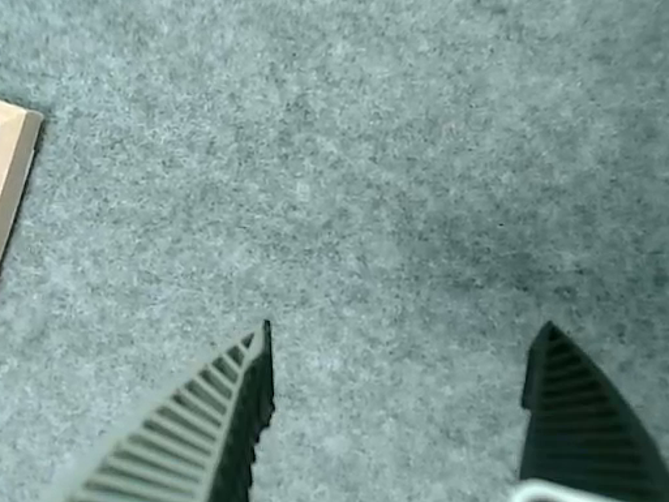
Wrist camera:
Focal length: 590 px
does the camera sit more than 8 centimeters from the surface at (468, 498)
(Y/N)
Y

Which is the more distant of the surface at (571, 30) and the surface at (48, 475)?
surface at (48, 475)

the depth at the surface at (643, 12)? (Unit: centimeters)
15.9

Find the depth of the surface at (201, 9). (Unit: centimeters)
17.7

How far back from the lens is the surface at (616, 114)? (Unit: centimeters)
16.1

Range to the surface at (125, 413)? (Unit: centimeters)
18.2

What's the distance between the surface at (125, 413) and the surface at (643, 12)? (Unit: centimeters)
18.7

